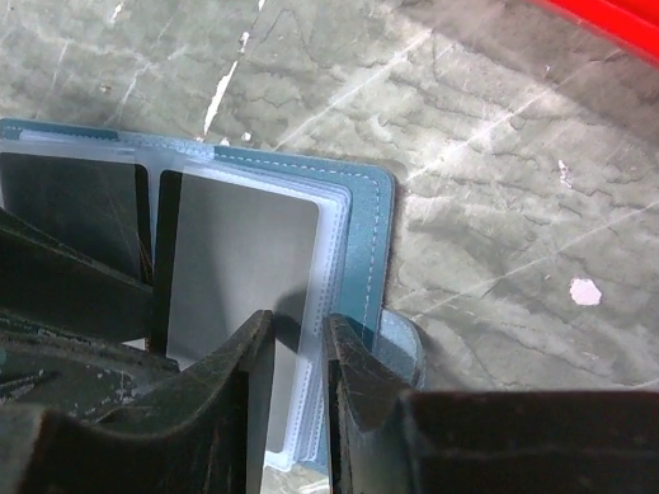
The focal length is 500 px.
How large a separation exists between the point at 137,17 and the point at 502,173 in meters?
0.125

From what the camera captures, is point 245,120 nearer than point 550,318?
No

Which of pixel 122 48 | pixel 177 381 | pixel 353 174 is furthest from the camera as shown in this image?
pixel 122 48

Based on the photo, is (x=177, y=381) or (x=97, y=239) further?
(x=97, y=239)

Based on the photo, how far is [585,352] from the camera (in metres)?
0.128

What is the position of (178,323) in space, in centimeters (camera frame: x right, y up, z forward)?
(-5.3, -2.7, 17.2)

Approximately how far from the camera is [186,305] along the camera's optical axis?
16.9 centimetres

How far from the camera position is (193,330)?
170mm

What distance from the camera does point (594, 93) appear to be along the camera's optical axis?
0.115 meters

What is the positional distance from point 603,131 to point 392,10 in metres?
0.059

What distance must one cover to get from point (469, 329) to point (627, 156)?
58mm

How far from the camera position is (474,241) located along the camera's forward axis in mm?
134

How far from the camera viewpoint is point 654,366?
12.2 cm

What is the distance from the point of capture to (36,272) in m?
0.153

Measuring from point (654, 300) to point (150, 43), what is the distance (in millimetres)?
163

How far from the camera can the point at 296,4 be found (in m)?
0.139

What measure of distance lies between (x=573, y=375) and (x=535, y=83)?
0.245 ft

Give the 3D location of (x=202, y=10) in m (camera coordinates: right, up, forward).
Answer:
(-0.039, 0.072, 0.151)

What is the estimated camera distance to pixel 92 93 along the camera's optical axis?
6.99 inches

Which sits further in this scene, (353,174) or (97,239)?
(97,239)

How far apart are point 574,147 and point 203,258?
0.112 metres

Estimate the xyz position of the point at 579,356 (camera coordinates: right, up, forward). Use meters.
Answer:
(0.065, -0.028, 0.129)

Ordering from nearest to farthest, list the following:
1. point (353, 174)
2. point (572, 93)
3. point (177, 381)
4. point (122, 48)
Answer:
point (177, 381), point (572, 93), point (353, 174), point (122, 48)
